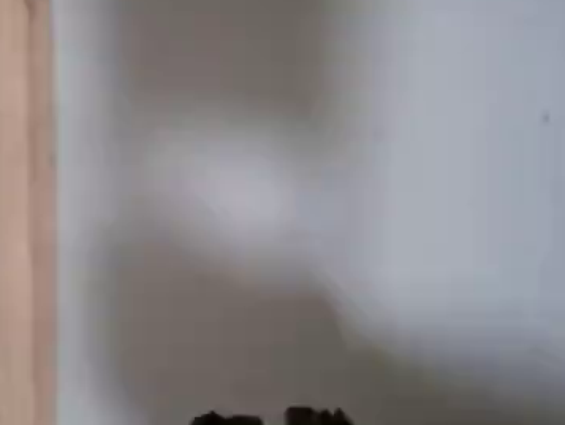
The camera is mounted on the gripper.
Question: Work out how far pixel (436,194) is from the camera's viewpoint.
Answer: I'd say 8.6 cm.

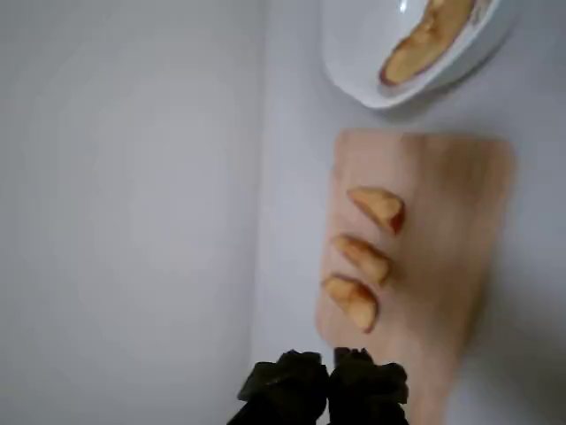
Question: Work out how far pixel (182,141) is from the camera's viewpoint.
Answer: I'd say 40.5 cm.

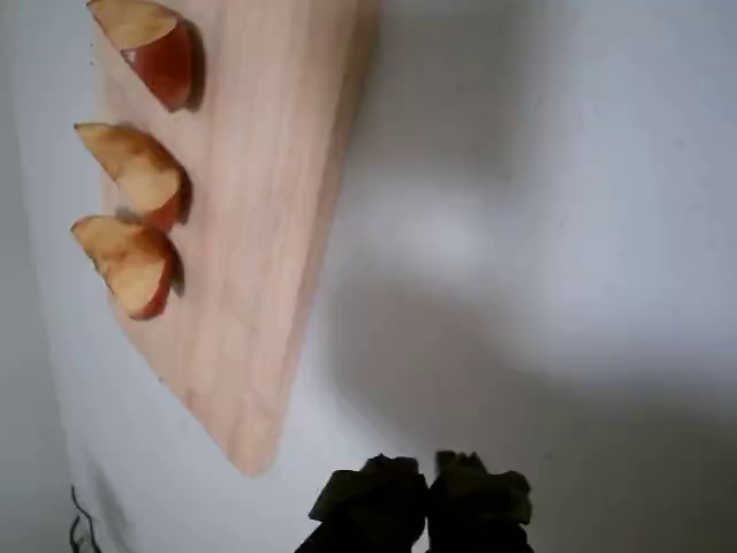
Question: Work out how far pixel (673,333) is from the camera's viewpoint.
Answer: I'd say 7.1 cm.

